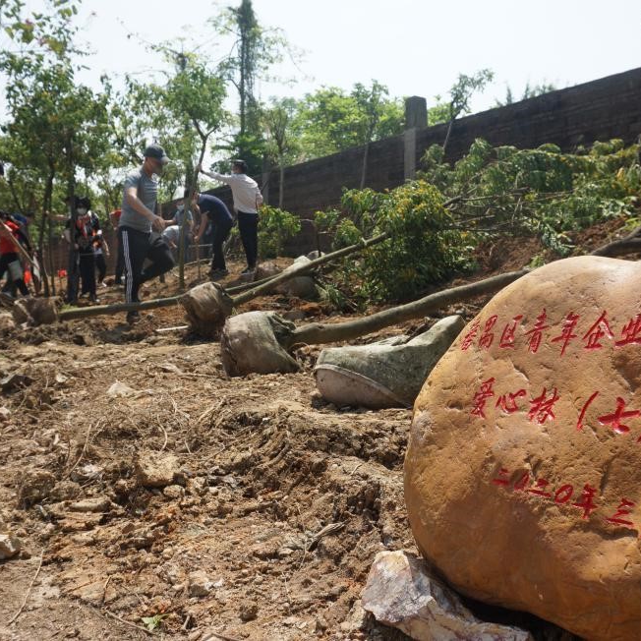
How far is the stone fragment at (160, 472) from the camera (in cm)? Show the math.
Edge pixels: (136, 469), (182, 469)
True size ≈ 19.1 cm
Size in pixels = 182 − 136 = 46 px
Focal length ≈ 660 px
Depth = focal length × true size ÷ size in pixels = 660 × 19.1 ÷ 46 = 274.0 cm
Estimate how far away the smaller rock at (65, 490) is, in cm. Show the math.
Edge pixels: (50, 492), (82, 489)
True size ≈ 13.1 cm
Size in pixels = √((82 − 50)² + (492 − 489)²) = 32 px
Depth = focal length × true size ÷ size in pixels = 660 × 13.1 ÷ 32 = 270.2 cm
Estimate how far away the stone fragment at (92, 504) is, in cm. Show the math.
Edge pixels: (69, 505), (110, 505)
True size ≈ 16.7 cm
Size in pixels = 110 − 69 = 41 px
Depth = focal length × true size ÷ size in pixels = 660 × 16.7 ÷ 41 = 268.8 cm
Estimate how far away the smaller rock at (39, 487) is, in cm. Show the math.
Edge pixels: (18, 486), (55, 486)
True size ≈ 15.6 cm
Size in pixels = 55 − 18 = 37 px
Depth = focal length × true size ÷ size in pixels = 660 × 15.6 ÷ 37 = 278.3 cm
